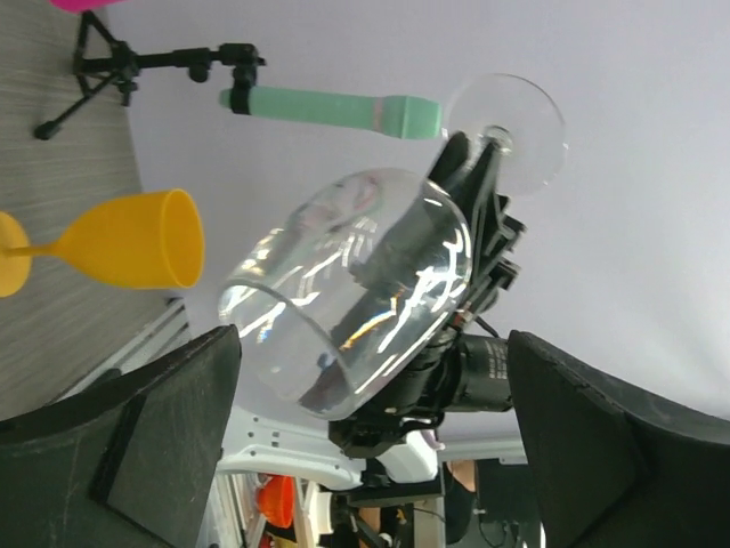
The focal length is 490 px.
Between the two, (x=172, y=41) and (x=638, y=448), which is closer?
(x=638, y=448)

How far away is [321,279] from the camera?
141 mm

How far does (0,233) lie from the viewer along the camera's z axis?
432 mm

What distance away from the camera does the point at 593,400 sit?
0.283 feet

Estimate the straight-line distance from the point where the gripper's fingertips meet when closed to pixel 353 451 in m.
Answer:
0.260

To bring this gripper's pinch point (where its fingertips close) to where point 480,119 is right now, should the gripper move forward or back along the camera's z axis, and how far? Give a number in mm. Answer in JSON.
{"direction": "forward", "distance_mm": 119}

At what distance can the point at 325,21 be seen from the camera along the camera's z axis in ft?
2.184

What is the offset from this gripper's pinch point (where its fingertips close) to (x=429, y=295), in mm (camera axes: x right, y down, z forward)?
(19, -12, 6)

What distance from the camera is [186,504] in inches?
4.26

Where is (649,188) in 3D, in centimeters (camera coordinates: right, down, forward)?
(41.9, -12.5, 70.7)

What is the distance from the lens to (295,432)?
0.534 m

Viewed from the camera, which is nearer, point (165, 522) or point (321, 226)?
point (165, 522)

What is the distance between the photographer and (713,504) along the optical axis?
0.056m

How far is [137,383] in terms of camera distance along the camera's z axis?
0.096 m

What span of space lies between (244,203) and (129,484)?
682mm

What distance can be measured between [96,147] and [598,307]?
28.84 inches

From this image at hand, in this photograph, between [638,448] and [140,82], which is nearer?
[638,448]

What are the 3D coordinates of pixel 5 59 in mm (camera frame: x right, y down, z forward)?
(-329, -196, 457)

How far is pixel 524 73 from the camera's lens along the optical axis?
67.3cm

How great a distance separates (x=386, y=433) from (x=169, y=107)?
0.563 meters

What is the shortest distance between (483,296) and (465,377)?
0.243ft

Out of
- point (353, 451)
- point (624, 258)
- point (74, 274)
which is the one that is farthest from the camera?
point (624, 258)

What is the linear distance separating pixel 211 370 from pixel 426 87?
2.100 feet

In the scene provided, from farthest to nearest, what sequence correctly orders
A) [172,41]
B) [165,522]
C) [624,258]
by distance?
[624,258] > [172,41] > [165,522]

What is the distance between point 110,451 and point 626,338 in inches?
32.85

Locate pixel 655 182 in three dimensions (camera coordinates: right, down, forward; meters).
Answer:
(0.426, -0.135, 0.704)

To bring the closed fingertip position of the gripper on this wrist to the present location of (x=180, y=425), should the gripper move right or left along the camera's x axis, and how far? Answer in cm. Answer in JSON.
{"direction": "left", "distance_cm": 4.0}
